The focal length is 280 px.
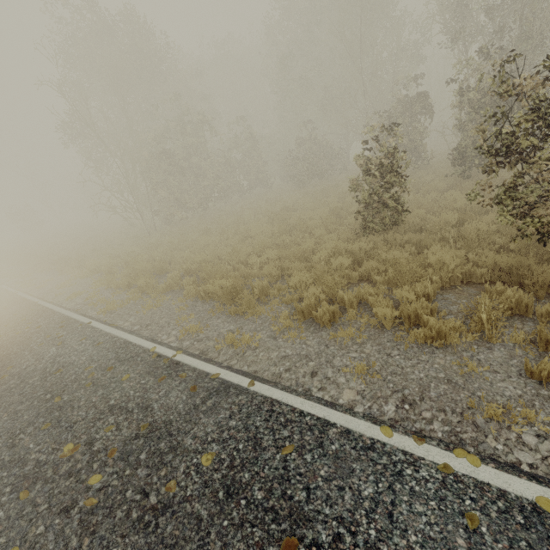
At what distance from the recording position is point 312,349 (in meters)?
4.68

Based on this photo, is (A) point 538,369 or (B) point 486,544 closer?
(B) point 486,544

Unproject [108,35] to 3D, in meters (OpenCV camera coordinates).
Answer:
(-10.88, -15.67, 18.00)

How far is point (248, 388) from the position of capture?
13.1ft

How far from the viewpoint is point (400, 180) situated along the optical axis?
6586mm

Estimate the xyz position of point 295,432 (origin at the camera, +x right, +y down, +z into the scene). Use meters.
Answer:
(0.23, 1.82, 3.18)

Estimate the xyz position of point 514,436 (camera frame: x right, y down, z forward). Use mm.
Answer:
(2422, 1631, 2783)

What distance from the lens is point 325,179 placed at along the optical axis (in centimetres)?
2258

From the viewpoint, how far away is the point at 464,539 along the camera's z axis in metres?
2.08

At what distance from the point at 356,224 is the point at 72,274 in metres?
13.1

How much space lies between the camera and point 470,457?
2.58 meters

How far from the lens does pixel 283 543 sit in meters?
2.25

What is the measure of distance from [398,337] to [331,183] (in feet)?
62.1

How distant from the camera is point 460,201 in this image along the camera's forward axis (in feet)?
30.2

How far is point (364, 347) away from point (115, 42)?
1016 inches

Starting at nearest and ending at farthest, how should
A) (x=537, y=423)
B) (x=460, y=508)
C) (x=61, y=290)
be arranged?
(x=460, y=508)
(x=537, y=423)
(x=61, y=290)

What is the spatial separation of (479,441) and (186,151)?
776 inches

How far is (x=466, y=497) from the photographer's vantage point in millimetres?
2314

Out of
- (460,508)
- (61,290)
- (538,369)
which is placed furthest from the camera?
(61,290)

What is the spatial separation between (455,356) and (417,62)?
26690 millimetres

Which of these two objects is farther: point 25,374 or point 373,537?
point 25,374

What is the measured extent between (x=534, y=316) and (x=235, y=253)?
7684mm

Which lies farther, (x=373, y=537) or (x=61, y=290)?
(x=61, y=290)
